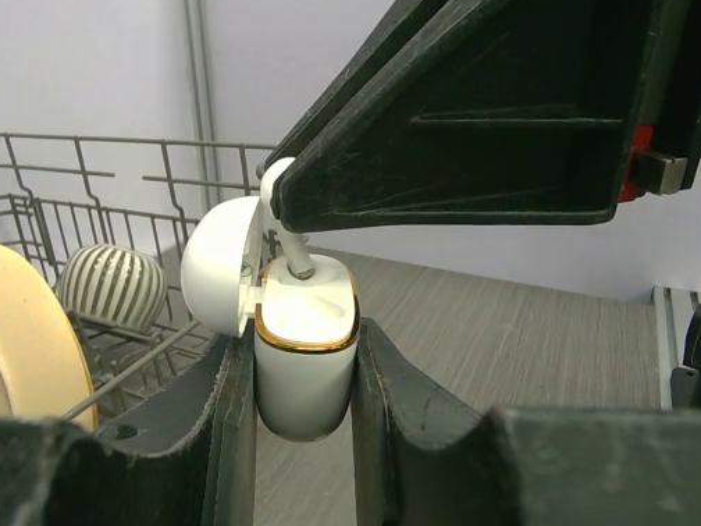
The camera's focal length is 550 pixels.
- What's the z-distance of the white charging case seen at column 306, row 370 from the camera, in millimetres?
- Around 110 millimetres.
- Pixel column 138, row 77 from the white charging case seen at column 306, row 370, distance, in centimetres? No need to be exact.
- Just about 82 centimetres.
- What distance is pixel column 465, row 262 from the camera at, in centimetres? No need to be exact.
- Approximately 82 centimetres.
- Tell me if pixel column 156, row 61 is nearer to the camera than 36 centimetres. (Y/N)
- N.
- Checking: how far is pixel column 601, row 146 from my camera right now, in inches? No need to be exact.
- Somewhere near 5 inches.
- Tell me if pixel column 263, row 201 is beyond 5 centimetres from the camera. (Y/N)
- Y.
